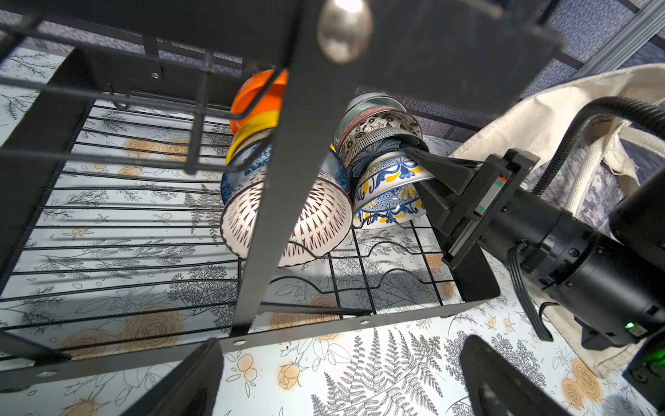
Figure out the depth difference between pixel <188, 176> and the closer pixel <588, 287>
13.4 cm

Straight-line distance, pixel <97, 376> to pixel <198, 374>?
16.3 cm

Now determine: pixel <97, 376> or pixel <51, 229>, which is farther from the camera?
pixel <51, 229>

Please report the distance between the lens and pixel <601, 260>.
15.0 cm

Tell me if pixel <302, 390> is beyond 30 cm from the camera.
nope

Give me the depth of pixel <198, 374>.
8.7 cm

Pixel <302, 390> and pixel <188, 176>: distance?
23.9 cm

